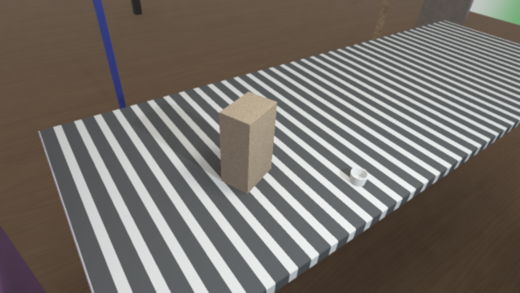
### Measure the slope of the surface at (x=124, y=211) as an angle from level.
0°

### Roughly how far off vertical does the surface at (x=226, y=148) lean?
0°

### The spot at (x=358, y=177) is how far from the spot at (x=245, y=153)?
0.271 meters

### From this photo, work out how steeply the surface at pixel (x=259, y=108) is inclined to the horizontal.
0°

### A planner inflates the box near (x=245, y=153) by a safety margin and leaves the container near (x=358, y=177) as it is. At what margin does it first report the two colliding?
0.170 meters

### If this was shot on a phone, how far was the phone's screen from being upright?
38°

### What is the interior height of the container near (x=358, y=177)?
0.020 meters

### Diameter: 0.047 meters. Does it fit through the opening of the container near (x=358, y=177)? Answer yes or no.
no

